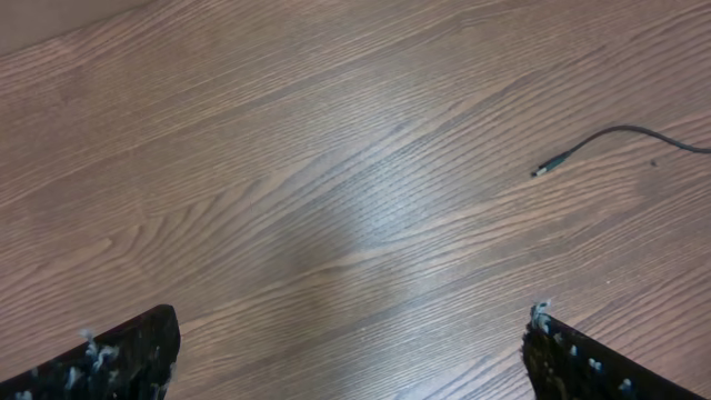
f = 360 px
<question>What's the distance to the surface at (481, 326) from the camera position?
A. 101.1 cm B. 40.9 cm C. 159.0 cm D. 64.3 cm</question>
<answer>B</answer>
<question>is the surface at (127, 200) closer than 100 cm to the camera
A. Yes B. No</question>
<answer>A</answer>
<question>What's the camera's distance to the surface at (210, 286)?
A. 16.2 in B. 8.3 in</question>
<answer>A</answer>
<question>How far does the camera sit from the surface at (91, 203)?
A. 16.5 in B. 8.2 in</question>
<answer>A</answer>
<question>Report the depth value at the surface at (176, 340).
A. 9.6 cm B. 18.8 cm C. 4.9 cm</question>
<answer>A</answer>
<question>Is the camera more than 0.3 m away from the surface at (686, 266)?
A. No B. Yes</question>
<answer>B</answer>
